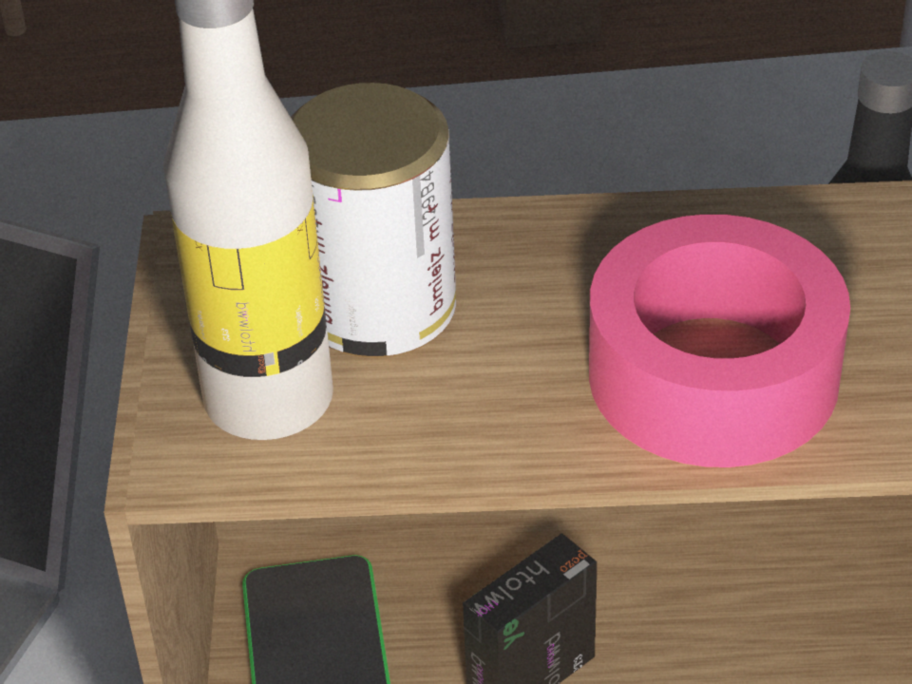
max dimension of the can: 125 millimeters.
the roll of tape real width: 111 millimeters.
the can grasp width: 62 millimeters.
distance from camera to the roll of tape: 866 millimeters.
